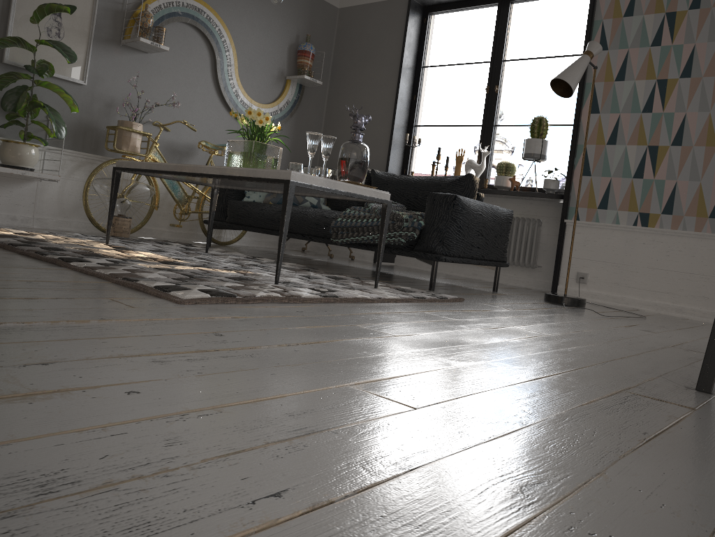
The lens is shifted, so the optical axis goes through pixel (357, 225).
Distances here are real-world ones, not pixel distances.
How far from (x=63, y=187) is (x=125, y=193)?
61 centimetres

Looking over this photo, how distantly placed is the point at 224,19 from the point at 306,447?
528 cm

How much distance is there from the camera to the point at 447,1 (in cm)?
594

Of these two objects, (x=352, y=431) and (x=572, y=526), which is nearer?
(x=572, y=526)

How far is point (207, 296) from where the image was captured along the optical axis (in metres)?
1.98

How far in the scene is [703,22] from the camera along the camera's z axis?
4.36m

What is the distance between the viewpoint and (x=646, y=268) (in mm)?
4443

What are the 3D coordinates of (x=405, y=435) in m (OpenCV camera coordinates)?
(0.07, 0.31, 0.92)

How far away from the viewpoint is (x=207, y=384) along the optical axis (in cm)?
105

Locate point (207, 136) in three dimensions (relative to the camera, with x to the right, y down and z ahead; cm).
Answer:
(-133, -80, 550)

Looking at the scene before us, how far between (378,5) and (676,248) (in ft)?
12.1

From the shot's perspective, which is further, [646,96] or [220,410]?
[646,96]

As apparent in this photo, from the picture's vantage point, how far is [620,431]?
3.63 feet

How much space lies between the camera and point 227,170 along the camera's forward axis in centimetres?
288

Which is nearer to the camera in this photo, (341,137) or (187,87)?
(187,87)

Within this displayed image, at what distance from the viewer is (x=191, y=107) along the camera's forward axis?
5.35 m

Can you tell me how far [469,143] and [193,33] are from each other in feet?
121

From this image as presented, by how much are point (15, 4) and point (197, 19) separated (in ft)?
4.78

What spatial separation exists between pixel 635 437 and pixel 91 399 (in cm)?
90

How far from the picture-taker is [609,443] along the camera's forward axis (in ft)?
3.38

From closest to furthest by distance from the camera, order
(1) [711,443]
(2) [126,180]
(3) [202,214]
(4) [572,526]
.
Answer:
(4) [572,526]
(1) [711,443]
(2) [126,180]
(3) [202,214]

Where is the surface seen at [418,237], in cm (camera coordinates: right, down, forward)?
(38, 7, 382)

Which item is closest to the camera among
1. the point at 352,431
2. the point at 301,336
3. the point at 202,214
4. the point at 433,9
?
the point at 352,431
